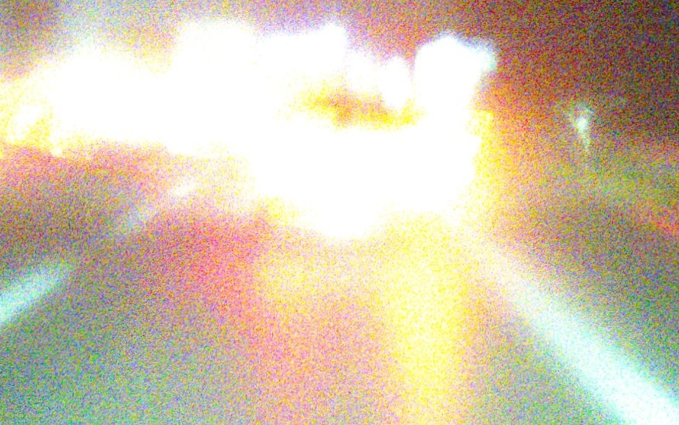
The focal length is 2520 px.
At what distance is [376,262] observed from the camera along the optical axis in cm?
2255

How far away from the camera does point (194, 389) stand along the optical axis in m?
12.3

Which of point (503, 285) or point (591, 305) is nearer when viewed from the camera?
point (591, 305)

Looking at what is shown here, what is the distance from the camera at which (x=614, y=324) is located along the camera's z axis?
16066 mm

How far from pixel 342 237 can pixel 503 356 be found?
8.19m

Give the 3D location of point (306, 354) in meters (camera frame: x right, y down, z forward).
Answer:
(-0.19, 0.81, 14.43)

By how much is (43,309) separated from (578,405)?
6577 millimetres

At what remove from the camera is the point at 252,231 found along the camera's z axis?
22.6 m

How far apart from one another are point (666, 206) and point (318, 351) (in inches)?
715

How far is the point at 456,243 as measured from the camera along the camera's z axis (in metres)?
22.6

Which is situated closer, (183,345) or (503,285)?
(183,345)

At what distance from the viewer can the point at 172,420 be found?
1167cm

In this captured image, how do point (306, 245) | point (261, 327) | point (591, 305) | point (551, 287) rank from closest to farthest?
1. point (261, 327)
2. point (591, 305)
3. point (551, 287)
4. point (306, 245)

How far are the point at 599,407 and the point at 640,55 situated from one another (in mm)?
20533

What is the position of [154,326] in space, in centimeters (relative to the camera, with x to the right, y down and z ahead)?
(-119, 73, 1619)

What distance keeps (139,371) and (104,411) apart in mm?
1768

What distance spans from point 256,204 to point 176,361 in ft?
28.8

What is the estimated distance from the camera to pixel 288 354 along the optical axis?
14.5 metres

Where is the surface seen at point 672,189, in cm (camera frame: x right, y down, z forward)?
(427, -30, 3220)

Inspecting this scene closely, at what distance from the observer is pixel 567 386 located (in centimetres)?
1326

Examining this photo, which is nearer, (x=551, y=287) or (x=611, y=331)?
(x=611, y=331)

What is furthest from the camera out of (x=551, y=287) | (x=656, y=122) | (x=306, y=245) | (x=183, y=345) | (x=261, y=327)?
(x=656, y=122)

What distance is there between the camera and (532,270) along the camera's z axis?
2073 centimetres
